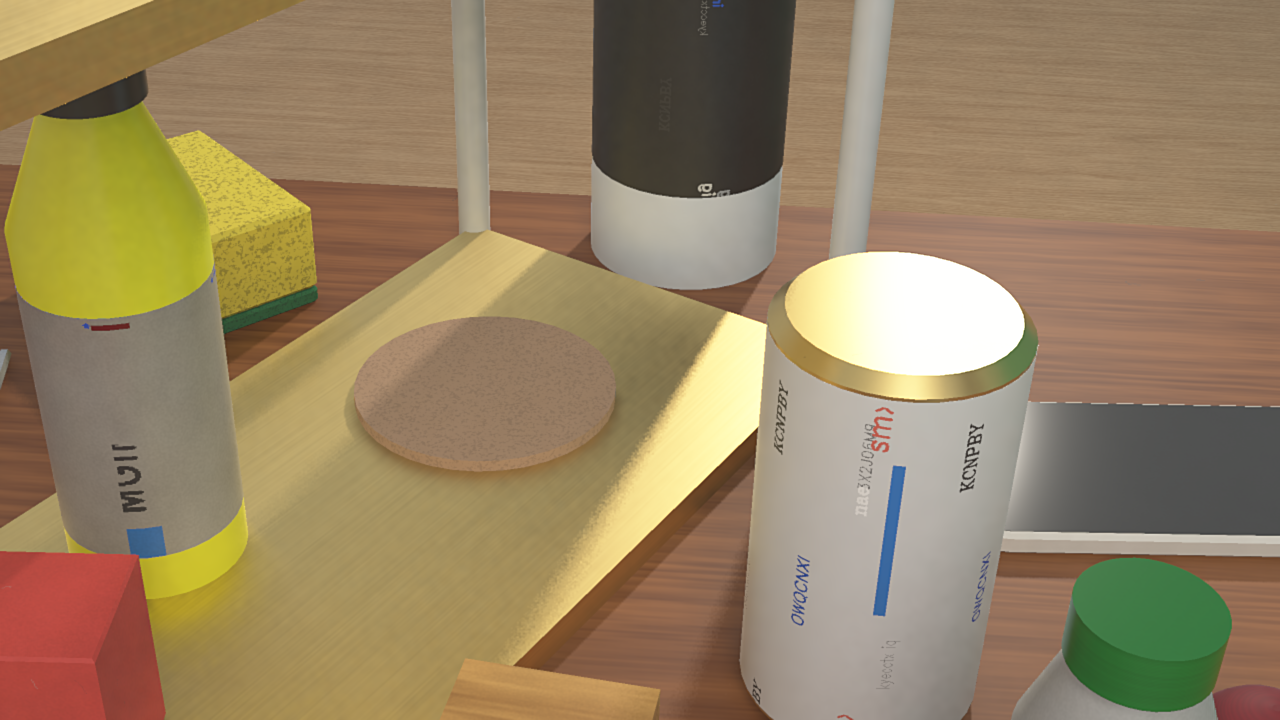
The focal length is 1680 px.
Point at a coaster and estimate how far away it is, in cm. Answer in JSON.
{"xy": [485, 393], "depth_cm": 56.6}
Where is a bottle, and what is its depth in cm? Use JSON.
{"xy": [127, 340], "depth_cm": 43.4}
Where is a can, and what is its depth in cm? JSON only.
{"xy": [881, 487], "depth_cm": 39.9}
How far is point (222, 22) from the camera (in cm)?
29.0
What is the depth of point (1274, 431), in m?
0.571
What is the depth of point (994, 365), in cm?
39.1
